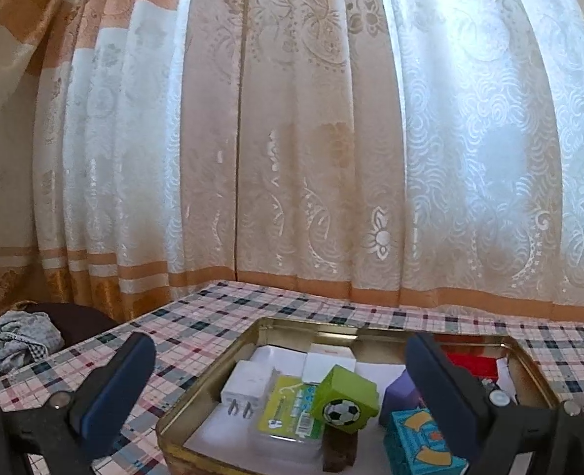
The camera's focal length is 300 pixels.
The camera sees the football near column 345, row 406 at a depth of 0.18 metres.
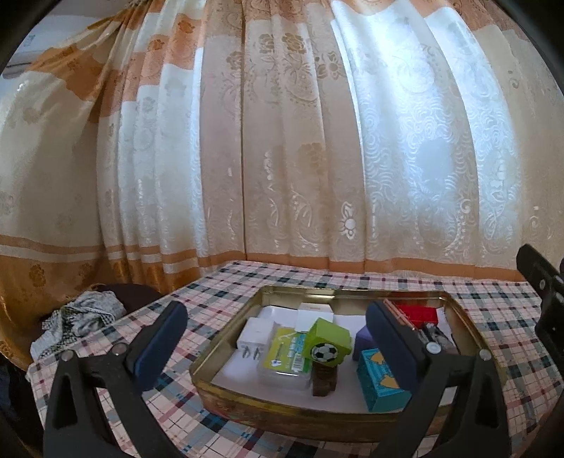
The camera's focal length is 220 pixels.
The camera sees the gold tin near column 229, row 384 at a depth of 0.18 metres.
